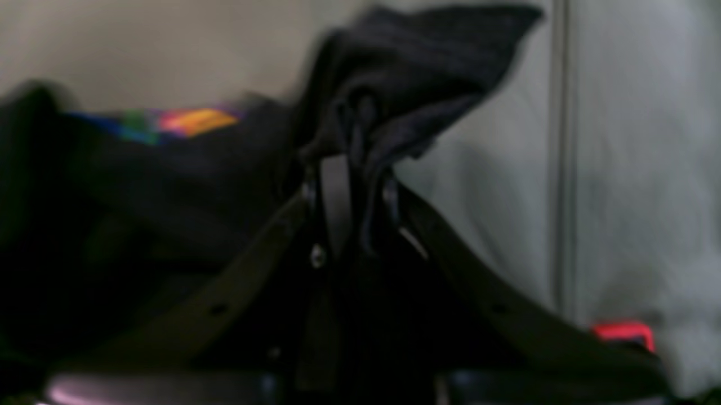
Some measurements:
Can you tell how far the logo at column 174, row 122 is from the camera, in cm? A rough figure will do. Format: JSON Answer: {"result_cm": 20}
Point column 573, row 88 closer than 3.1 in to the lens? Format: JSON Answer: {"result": false}
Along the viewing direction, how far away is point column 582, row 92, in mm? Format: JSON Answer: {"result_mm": 182}
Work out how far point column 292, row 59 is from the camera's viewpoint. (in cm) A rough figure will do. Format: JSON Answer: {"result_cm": 20}
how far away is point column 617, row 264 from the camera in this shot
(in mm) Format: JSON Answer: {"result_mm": 173}
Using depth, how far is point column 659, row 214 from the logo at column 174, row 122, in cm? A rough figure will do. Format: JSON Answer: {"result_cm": 30}
